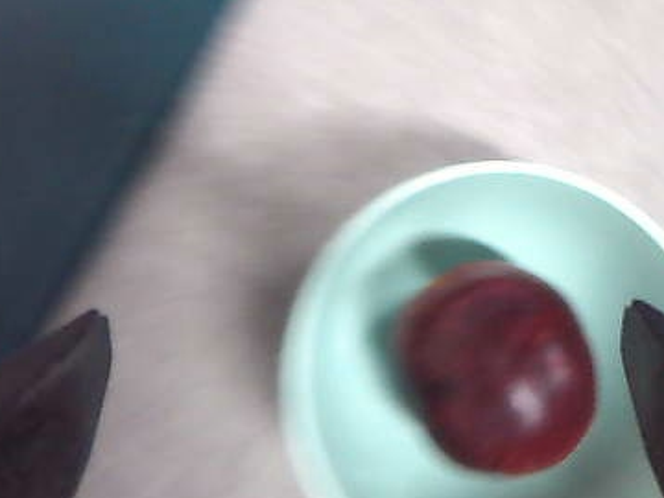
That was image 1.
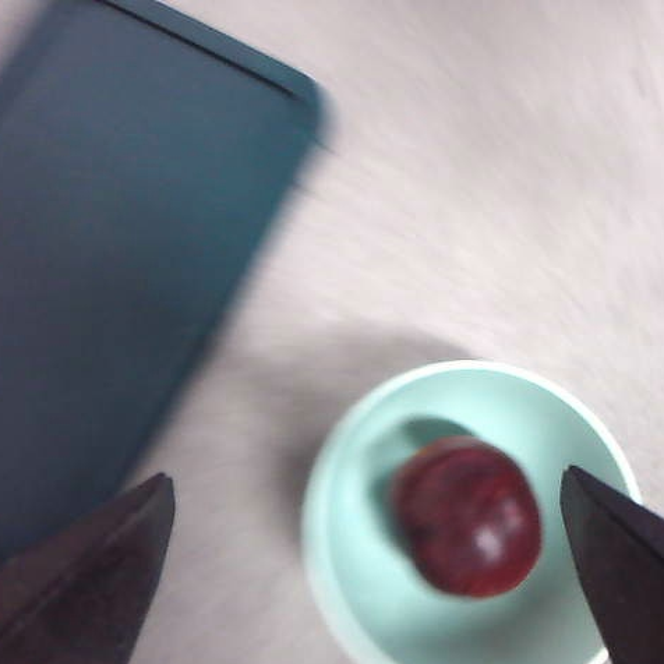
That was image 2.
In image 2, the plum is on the right.
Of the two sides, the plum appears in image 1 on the right.
